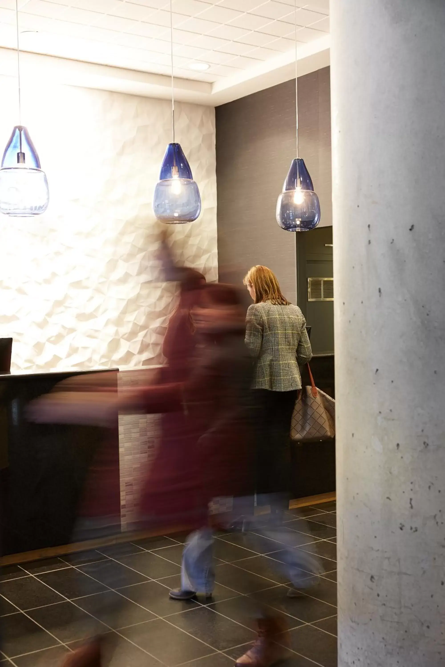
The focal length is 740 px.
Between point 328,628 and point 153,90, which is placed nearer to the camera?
point 328,628

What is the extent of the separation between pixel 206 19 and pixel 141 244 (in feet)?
7.35

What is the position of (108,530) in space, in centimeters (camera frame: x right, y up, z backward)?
(-75, -130, -489)

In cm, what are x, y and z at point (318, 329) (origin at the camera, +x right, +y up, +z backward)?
(98, 4, -761)

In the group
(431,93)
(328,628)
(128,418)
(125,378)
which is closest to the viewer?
(431,93)

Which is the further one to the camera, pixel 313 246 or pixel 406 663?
pixel 313 246

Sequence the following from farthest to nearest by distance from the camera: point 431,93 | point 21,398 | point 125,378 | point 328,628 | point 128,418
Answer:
point 125,378
point 128,418
point 21,398
point 328,628
point 431,93

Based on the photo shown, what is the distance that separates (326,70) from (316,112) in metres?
0.32

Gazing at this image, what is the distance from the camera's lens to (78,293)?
6.42 m

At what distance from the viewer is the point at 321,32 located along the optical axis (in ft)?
17.9

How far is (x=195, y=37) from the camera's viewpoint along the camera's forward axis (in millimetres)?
5473

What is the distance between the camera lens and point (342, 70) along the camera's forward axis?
2.34 metres

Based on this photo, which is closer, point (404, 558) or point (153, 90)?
point (404, 558)

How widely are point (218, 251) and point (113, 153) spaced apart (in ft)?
4.59

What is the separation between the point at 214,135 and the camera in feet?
23.7

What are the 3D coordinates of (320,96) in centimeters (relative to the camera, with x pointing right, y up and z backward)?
(80, 192, -600)

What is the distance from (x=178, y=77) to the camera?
647 centimetres

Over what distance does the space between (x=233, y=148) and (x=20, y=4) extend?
2649 mm

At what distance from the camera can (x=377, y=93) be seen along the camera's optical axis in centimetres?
222

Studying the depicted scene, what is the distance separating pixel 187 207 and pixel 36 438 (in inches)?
64.8

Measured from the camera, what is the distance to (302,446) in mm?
5676

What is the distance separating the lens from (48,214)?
6242mm

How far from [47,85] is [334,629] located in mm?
4816
